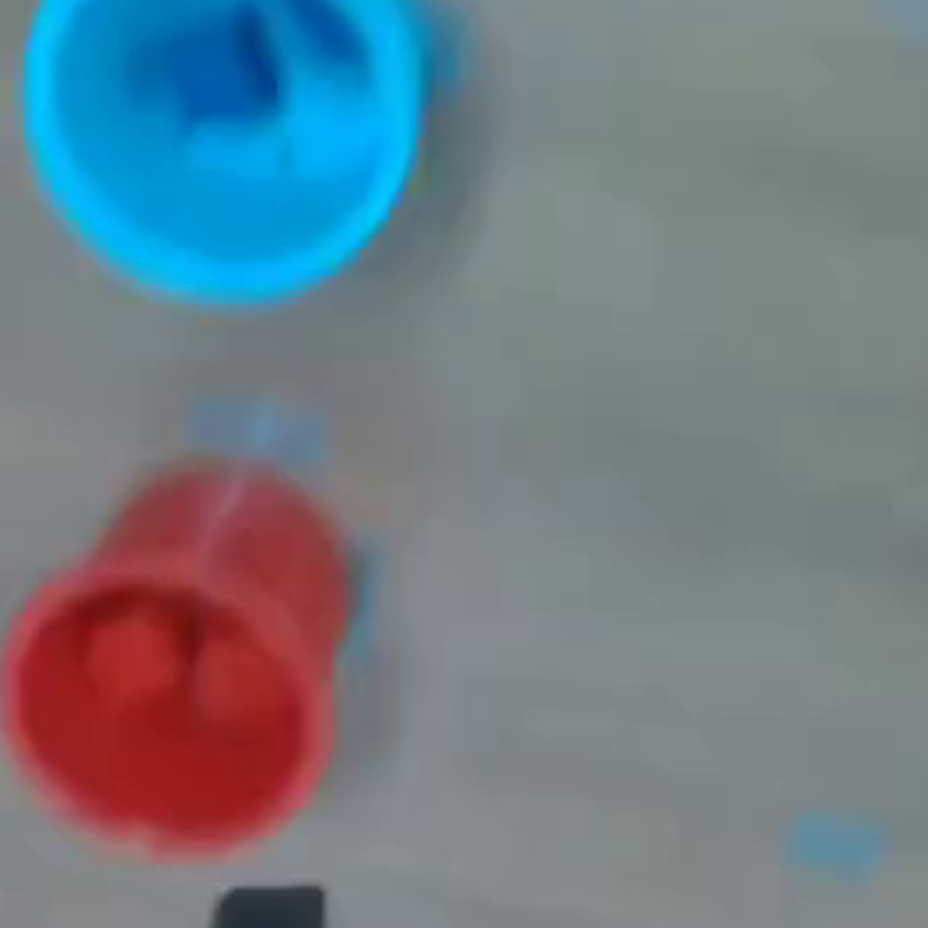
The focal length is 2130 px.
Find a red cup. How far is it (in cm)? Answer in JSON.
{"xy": [169, 709], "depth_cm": 65.9}
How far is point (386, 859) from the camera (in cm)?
69.5
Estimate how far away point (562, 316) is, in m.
0.618
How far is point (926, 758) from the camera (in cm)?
65.4
